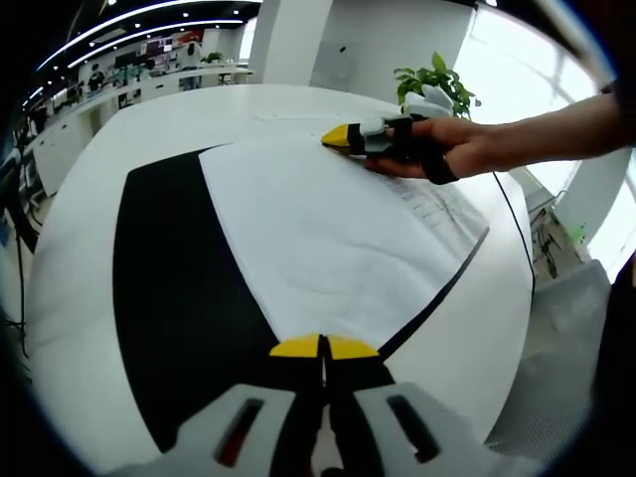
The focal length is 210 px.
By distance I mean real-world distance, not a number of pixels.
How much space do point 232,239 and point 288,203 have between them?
68 mm

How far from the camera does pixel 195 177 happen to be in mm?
203

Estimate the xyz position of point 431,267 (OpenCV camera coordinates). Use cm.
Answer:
(10.5, 2.8, 17.7)

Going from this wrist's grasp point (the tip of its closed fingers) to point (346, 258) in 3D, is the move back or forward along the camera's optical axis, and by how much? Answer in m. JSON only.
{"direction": "forward", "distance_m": 0.051}

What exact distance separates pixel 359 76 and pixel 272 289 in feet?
10.730

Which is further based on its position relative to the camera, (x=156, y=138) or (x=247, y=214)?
(x=156, y=138)

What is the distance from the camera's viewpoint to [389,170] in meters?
0.255

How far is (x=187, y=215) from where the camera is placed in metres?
0.164

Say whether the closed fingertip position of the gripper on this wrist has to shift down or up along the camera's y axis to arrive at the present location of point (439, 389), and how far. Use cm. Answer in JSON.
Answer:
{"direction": "down", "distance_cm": 5.4}

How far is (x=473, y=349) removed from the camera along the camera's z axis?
13.3cm

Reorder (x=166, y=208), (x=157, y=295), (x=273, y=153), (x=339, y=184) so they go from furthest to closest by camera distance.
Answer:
(x=273, y=153)
(x=339, y=184)
(x=166, y=208)
(x=157, y=295)

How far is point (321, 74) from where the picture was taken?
106.23 inches

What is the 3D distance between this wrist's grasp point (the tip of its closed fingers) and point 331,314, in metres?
0.020

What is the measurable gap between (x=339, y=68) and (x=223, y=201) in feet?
11.328

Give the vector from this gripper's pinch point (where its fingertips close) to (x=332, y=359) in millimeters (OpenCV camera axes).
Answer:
(2, -3, -31)

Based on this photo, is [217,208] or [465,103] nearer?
[217,208]

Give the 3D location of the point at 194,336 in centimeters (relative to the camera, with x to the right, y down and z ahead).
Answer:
(-7.9, 6.1, 10.3)

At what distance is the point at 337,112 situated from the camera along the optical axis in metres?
0.537

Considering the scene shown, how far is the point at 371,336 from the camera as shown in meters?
0.127

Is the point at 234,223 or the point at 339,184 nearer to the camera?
the point at 234,223

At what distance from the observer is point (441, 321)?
5.90 inches

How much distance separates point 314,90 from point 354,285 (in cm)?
99.8

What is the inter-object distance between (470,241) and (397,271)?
0.469ft

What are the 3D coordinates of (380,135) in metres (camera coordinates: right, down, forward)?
(0.072, -0.124, 0.225)

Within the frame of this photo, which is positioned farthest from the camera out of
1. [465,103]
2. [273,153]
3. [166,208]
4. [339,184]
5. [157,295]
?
[465,103]

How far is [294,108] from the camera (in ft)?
1.568

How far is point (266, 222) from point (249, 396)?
14.3cm
